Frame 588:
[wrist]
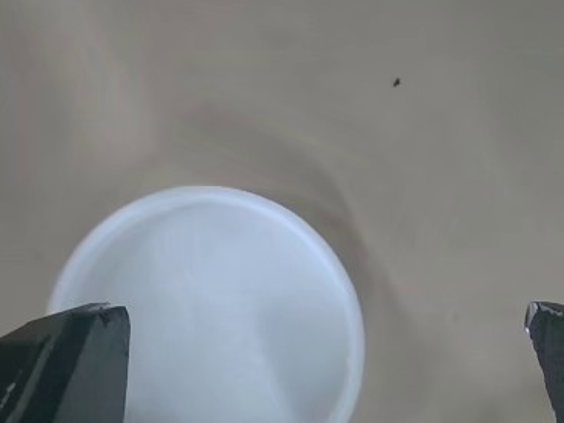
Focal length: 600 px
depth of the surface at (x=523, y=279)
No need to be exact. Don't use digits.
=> one hundred forty-seven millimetres
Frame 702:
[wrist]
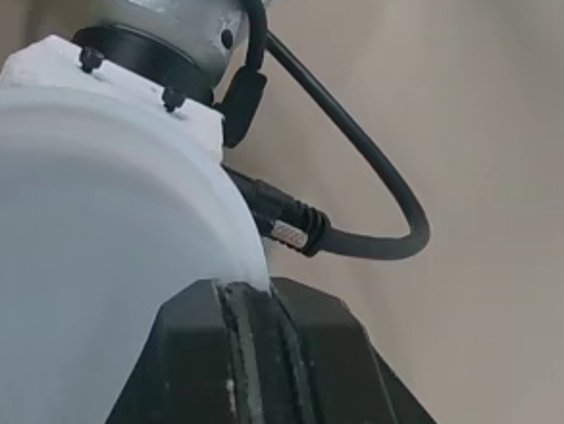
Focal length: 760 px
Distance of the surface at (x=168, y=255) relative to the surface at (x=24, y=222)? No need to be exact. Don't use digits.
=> twenty-one millimetres
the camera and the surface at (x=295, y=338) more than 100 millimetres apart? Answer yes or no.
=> no
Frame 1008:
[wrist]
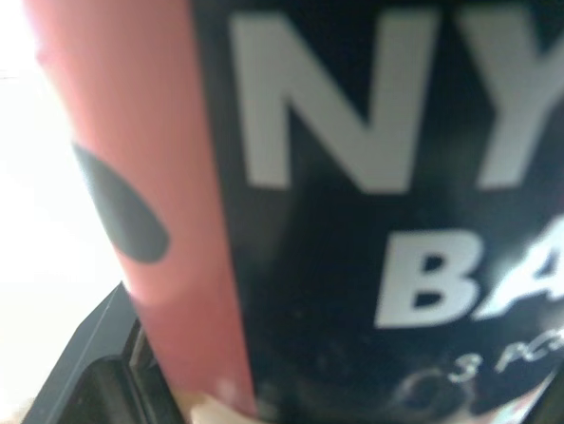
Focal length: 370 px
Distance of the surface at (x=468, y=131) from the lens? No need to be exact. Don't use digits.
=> fifty millimetres
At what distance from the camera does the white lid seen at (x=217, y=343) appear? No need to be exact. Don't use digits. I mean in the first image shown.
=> one hundred thirty-five millimetres
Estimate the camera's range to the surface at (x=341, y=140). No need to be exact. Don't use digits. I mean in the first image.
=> one hundred fifty millimetres
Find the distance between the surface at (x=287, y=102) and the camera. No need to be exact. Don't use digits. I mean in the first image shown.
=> one hundred fifty-one millimetres
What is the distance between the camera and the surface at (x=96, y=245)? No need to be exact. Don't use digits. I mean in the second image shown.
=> one hundred four millimetres
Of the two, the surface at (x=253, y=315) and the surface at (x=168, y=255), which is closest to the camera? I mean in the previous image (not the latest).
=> the surface at (x=253, y=315)
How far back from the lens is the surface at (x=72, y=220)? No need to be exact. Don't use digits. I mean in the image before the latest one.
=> one hundred four millimetres
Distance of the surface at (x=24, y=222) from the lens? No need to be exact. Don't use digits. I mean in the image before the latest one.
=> one hundred two millimetres
